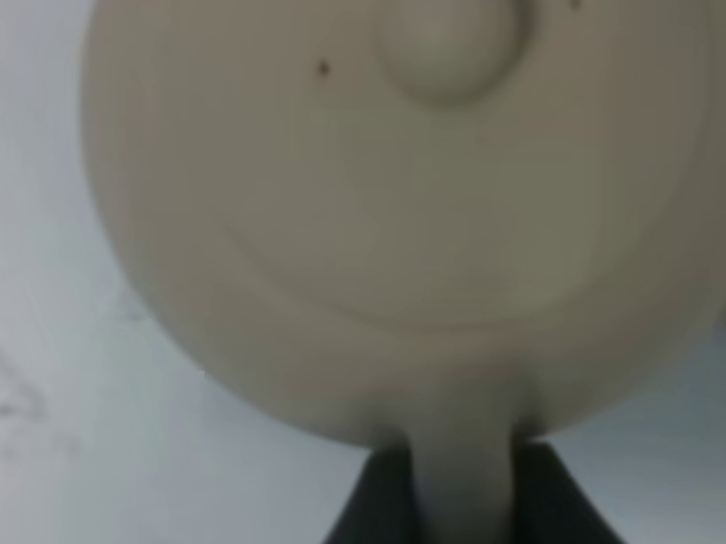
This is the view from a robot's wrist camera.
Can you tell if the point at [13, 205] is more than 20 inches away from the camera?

No.

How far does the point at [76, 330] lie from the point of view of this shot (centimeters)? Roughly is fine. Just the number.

19

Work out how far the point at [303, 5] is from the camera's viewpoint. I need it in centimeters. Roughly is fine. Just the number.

15

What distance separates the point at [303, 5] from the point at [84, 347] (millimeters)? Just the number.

78

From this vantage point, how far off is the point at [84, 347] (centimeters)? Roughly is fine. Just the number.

19

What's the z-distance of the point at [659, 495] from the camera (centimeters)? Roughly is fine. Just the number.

20

